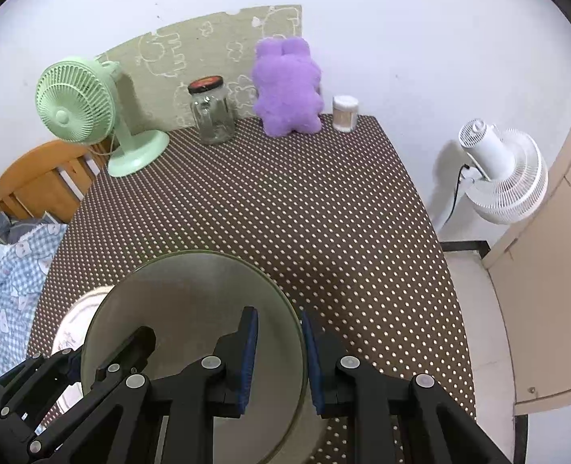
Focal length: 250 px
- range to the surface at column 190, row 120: 562 mm
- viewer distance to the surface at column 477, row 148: 416 mm
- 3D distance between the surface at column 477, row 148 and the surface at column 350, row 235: 414 mm
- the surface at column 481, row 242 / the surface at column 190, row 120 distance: 1461 mm
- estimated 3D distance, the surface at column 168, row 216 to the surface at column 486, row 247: 1462 mm
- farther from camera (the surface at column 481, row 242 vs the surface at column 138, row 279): the surface at column 481, row 242
